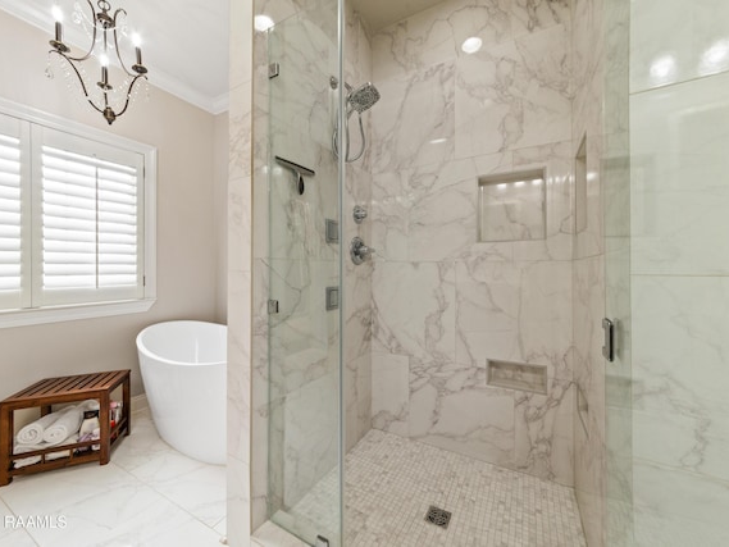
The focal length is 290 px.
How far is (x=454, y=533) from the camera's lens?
1209mm

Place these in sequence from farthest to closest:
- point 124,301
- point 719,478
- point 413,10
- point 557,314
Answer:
point 124,301, point 413,10, point 557,314, point 719,478

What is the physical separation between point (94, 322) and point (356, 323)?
1927 mm

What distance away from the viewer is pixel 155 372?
1674 mm

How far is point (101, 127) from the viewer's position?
82.2 inches

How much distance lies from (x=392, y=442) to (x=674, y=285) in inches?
67.6

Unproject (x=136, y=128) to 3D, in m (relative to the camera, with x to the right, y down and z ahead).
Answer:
(-1.82, -1.16, 2.29)

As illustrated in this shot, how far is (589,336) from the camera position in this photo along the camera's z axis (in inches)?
45.7

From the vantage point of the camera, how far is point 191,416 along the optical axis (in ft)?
5.40

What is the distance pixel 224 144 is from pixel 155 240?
3.71 ft

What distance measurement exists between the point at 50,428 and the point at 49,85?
6.92ft

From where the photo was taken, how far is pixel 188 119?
8.65 feet

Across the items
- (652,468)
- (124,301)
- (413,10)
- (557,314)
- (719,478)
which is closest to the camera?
(719,478)

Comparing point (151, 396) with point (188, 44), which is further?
point (188, 44)

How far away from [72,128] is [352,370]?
2512 mm

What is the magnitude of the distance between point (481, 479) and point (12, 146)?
130 inches

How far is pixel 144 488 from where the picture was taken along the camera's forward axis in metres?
1.47

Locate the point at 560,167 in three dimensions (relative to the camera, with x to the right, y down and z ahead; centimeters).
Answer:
(103, -56, 153)

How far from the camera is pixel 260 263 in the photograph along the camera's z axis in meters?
1.10

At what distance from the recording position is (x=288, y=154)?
3.63ft

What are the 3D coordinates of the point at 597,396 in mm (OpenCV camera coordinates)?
(818, 431, 1021)

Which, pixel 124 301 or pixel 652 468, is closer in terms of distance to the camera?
pixel 652 468

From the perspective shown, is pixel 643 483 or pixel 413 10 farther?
pixel 413 10
